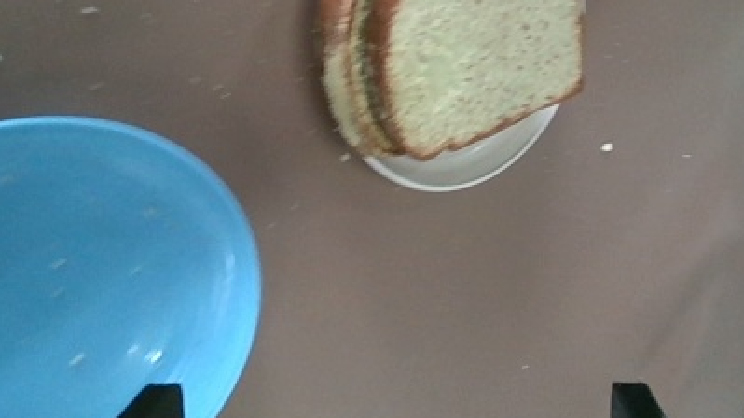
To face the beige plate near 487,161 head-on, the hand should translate 3.6 cm right and 1.2 cm up.
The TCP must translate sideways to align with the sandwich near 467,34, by 2.1 cm right.
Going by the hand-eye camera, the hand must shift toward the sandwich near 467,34 up.
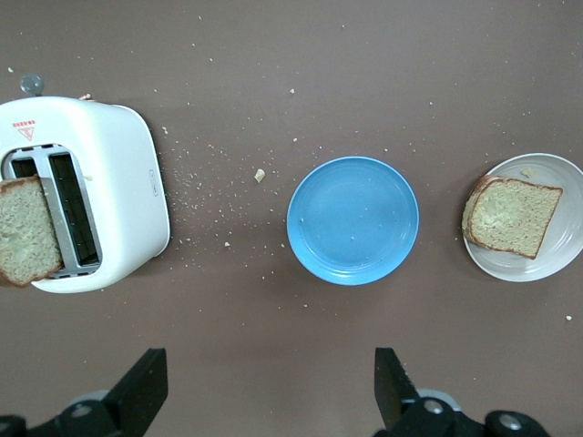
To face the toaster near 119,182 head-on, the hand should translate 19.3 cm left and 8.7 cm up.
